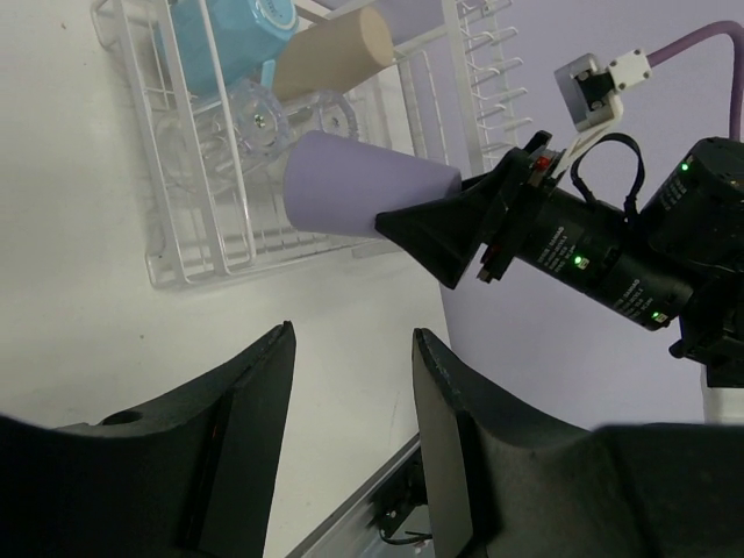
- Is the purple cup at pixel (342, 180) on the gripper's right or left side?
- left
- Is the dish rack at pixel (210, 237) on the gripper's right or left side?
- left
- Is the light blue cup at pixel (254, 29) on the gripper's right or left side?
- left
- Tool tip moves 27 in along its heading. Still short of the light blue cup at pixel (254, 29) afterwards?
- no
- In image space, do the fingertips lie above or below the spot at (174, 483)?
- above
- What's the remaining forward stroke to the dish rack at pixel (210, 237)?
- 6.8 in
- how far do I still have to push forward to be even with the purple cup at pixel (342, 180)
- 7.9 in
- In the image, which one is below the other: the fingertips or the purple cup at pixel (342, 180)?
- the fingertips
